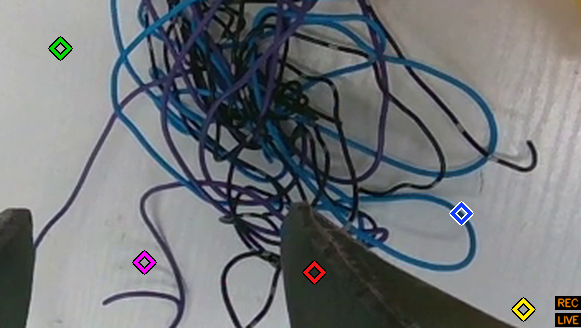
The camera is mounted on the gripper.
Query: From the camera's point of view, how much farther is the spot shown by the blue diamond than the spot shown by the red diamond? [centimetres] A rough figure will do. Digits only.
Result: 13
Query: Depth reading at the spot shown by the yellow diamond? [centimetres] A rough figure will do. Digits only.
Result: 25
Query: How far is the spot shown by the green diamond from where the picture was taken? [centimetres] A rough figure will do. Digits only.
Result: 27
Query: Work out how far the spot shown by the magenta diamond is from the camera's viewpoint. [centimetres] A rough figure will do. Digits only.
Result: 27
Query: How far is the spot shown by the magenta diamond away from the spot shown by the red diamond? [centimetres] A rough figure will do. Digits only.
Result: 17
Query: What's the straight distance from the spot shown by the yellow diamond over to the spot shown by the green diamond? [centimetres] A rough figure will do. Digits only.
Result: 19
